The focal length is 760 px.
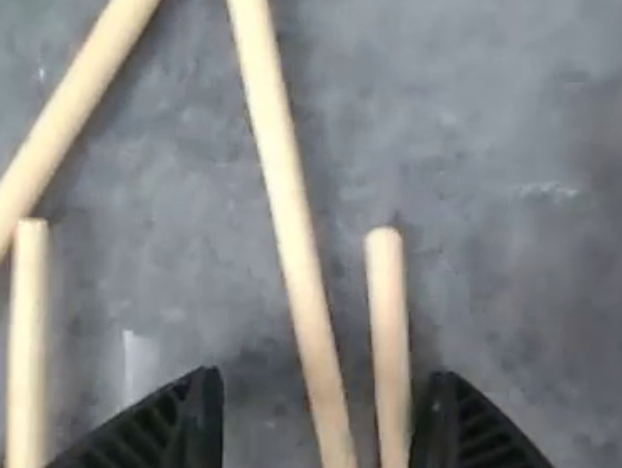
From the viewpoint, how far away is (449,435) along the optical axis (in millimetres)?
106

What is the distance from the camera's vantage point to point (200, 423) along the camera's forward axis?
0.353 feet

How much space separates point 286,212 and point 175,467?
0.138 ft

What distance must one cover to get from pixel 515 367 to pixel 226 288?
5.2 centimetres

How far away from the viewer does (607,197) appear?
130mm

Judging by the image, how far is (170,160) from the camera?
122mm

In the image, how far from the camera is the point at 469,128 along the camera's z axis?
126 mm

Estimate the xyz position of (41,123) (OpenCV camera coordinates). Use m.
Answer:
(-0.042, -0.017, 0.117)

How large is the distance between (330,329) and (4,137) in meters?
0.060

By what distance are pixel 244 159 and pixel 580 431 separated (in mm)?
76

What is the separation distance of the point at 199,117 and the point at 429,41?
0.128 feet

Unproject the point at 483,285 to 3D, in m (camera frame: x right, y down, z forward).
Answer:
(0.029, 0.009, 0.130)

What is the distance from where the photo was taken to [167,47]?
120 mm

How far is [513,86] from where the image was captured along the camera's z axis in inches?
4.97

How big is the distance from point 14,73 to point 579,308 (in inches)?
3.96

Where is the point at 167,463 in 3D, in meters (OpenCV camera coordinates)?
(-0.020, 0.031, 0.102)

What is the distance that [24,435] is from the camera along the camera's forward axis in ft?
0.397

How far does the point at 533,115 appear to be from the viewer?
0.417 feet
